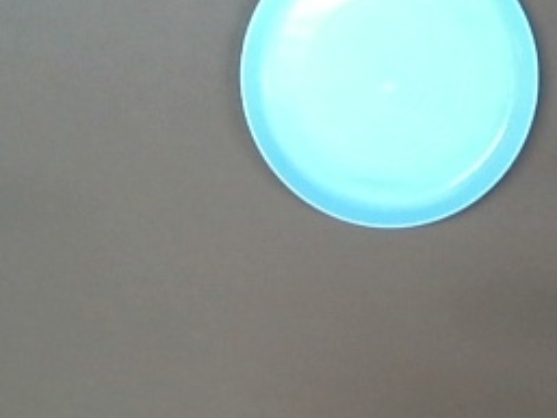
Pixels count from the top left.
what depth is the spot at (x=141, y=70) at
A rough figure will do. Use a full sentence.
The spot at (x=141, y=70) is at a depth of 0.57 m.
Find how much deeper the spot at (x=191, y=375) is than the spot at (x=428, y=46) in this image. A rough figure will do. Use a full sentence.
The spot at (x=191, y=375) sits deeper in the scene than the spot at (x=428, y=46), by 0.08 m.
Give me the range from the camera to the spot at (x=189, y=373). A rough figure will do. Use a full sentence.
The spot at (x=189, y=373) is at a depth of 0.60 m.
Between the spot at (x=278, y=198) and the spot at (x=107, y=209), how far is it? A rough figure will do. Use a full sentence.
The spot at (x=107, y=209) and the spot at (x=278, y=198) sit about 0.12 m from each other.
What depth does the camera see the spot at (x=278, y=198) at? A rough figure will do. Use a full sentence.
The z-distance from the camera to the spot at (x=278, y=198) is 0.57 m.
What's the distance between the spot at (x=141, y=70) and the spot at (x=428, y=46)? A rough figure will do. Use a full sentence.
The spot at (x=428, y=46) lies at a distance from the spot at (x=141, y=70) of about 0.19 m.
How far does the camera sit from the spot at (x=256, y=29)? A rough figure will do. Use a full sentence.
The distance from the camera to the spot at (x=256, y=29) comes out to 0.53 m.
